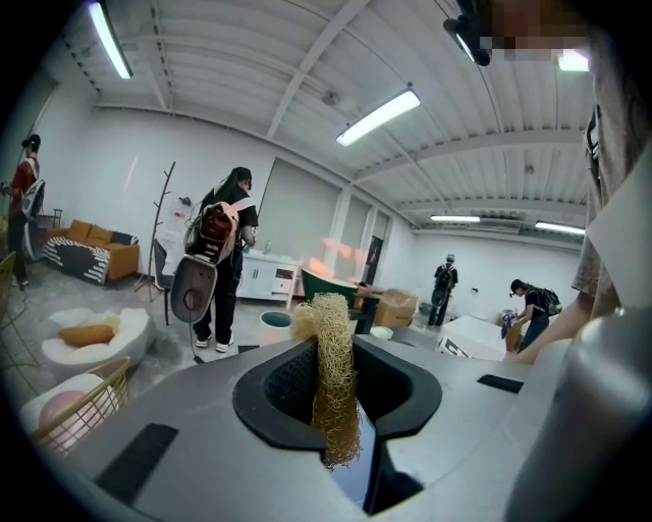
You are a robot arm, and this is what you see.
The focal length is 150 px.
Please estimate how far the point at x=199, y=183 lies from the point at x=259, y=194. Give it in metres. 1.01 meters
Compare the point at x=316, y=219 with the point at x=259, y=194: which one is closer to the camera? the point at x=259, y=194
Give the depth of the point at x=433, y=244 relative to the camera. Give it in metres. 4.40 meters
The point at x=346, y=154 is how far from the camera in metres? 2.54 meters
Quick one: the point at x=409, y=178 or the point at x=199, y=183, which is farther out from the camera? the point at x=409, y=178
distance the point at x=409, y=178 and the point at x=316, y=219
Give it in metres. 2.11 meters
Estimate the distance between the camera and the point at x=324, y=270. Give it in metres. 3.38 meters
